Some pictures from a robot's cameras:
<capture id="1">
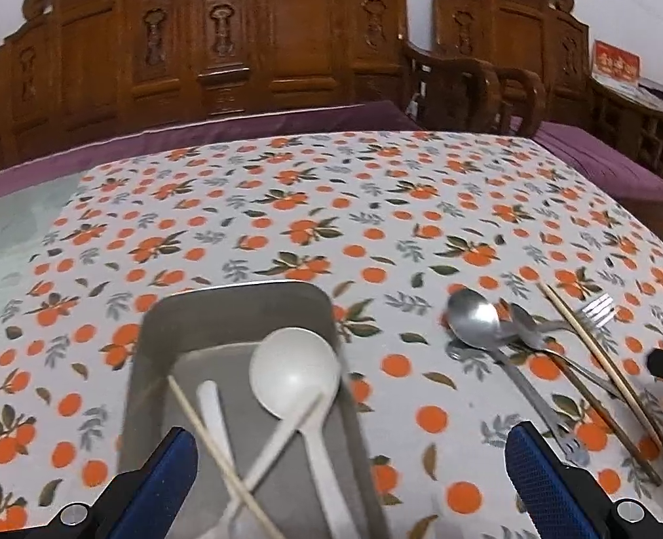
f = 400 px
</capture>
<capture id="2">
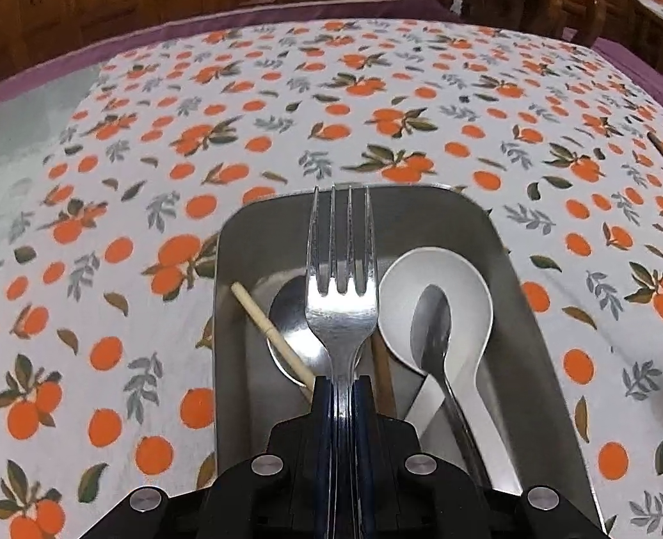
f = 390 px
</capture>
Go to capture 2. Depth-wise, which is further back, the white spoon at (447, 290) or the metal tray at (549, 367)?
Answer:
the white spoon
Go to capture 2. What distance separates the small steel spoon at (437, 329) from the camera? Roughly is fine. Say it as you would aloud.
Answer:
eighteen centimetres
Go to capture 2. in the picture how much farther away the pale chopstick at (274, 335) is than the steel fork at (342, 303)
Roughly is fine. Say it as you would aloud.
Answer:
two centimetres
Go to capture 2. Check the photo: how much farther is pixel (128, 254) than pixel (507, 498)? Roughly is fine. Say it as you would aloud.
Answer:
sixteen centimetres
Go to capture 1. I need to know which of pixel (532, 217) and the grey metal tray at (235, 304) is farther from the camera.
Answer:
pixel (532, 217)
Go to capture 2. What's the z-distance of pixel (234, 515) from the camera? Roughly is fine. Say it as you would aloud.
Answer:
six centimetres
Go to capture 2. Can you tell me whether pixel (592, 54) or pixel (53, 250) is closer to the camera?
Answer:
pixel (53, 250)
